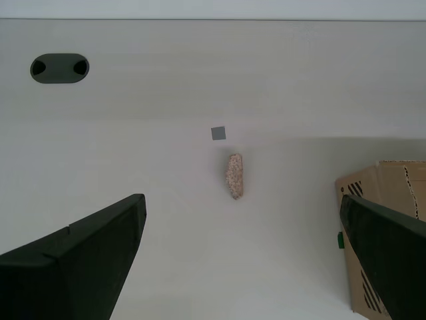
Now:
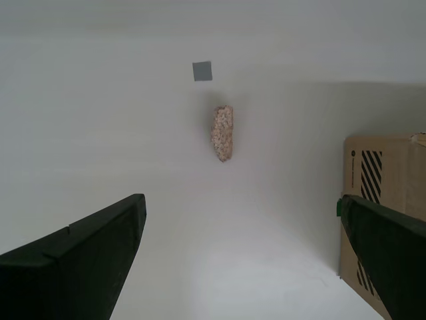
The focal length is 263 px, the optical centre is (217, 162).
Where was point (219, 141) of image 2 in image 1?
[232, 180]
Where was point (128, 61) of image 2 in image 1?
[165, 127]
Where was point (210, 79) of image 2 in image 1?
[224, 138]
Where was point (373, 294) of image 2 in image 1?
[380, 312]
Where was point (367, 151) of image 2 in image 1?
[351, 184]
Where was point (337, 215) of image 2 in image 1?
[340, 246]
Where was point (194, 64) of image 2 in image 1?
[211, 128]
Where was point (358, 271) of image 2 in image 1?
[365, 295]
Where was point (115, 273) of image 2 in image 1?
on the gripper
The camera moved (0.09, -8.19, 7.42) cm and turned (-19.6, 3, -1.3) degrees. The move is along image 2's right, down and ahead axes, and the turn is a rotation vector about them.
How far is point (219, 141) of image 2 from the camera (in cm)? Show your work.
Match in image 1: (232, 180)
Lens distortion: small
Without the rotation = (232, 180) rotated by (19.6, -3, 1.3) degrees = (219, 88)
Shift in y = 88 - 141 = -53 px
Pixels from centre = 88 - 162 = -74 px
Depth = (focal length * move down - pixels from centre * move ahead) / shift = (263 * (-8.19) - (-74) * 7.42) / (-53) = (-2153.97 - (-549.08)) / (-53) = -1604.89 / (-53) = 30.3 cm
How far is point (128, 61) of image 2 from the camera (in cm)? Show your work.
Match in image 1: (165, 127)
Lens distortion: small
Without the rotation = (165, 127) rotated by (19.6, -3, 1.3) degrees = (145, 24)
Shift in y = 24 - 61 = -37 px
Pixels from centre = 24 - 162 = -138 px
Depth = (focal length * move down - pixels from centre * move ahead) / shift = (263 * (-8.19) - (-138) * 7.42) / (-37) = (-2153.97 - (-1023.96)) / (-37) = -1130.01 / (-37) = 30.5 cm
